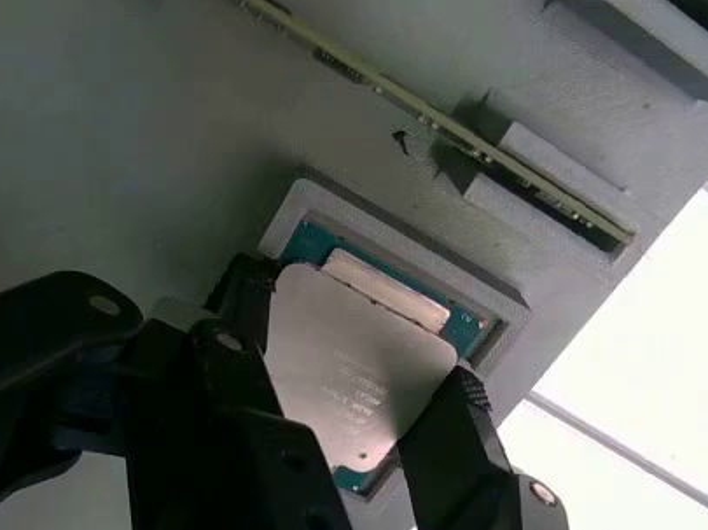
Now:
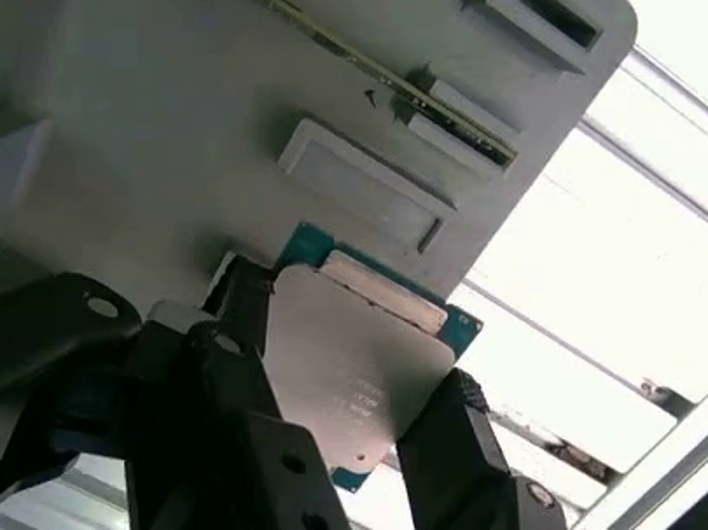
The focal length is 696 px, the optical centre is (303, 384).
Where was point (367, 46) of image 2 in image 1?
[396, 66]
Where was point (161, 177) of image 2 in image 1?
[93, 259]
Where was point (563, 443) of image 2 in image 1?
out of view
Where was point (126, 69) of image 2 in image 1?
[31, 104]
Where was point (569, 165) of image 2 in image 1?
[688, 235]
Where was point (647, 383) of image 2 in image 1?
out of view
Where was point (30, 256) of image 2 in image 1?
out of view
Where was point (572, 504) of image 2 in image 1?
out of view
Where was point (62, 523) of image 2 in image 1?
out of view
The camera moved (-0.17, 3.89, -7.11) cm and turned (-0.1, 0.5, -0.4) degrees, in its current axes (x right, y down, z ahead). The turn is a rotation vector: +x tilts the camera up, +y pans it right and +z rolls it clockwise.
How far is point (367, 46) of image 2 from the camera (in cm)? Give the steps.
In image 1: (396, 66)
Lens distortion: small
Corrected for the turn = (396, 66) rotated by (0.1, -0.5, 0.4) degrees = (392, 66)
Shift in x = 392 - 367 = 25 px
Pixels from centre = 392 - 303 = 89 px
Depth = (focal length · move right - pixels from centre · move ahead) / shift = (696 · (-0.17) - 89 · (-7.11)) / 25 = (-118.32 - (-632.79)) / 25 = 514.47 / 25 = 20.6 cm
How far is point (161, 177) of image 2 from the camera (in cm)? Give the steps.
In image 1: (93, 259)
Lens distortion: small
Corrected for the turn = (93, 259) rotated by (0.1, -0.5, 0.4) degrees = (87, 256)
Shift in y = 256 - 177 = 79 px
Pixels from centre = 256 - 384 = -128 px
Depth = (focal length · move down - pixels from centre · move ahead) / shift = (696 · 3.89 - (-128) · (-7.11)) / 79 = (2707.44 - 910.08) / 79 = 1797.36 / 79 = 22.8 cm
